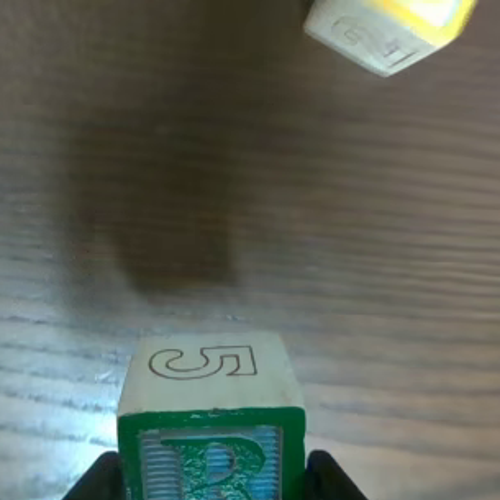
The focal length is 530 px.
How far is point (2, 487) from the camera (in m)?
0.157
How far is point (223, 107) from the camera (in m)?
0.147
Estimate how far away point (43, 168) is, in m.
0.145
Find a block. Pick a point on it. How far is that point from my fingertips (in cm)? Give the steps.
Where the fingertips would meet: pixel (198, 484), depth ≈ 9.5 cm
Block: pixel (212, 410), depth ≈ 8.4 cm
Ahead = object depth - fingertip depth = 8.4 - 9.5 = -1.1 cm
Right of the fingertips ≈ 0.2 cm
Down from the fingertips ≈ -1.6 cm
Distance = sqrt(ahead^2 + right^2 + down^2) = sqrt((-1.1)^2 + 0.2^2 + (-1.6)^2) = 2.0 cm
